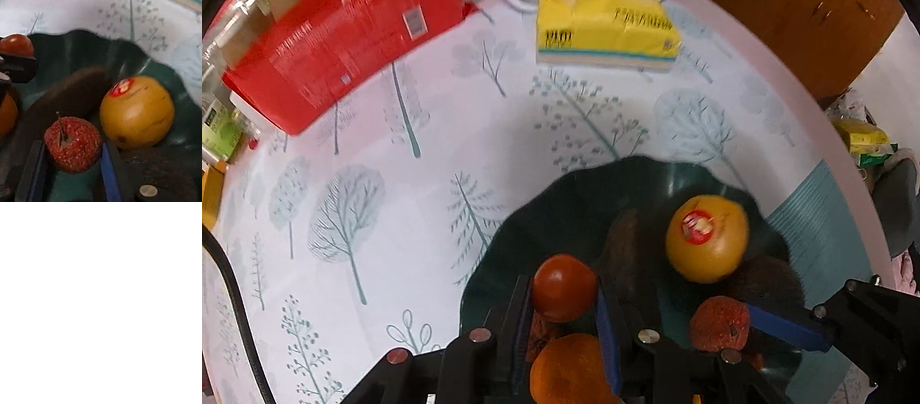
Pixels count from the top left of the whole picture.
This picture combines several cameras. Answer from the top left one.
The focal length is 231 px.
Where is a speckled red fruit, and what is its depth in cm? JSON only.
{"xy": [72, 143], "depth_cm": 10.6}
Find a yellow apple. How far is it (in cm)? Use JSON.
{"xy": [136, 110], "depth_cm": 13.9}
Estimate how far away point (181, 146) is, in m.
0.157
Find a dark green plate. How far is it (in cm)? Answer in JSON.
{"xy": [190, 118], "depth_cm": 16.1}
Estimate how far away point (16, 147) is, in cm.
14.6
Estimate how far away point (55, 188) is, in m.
0.159
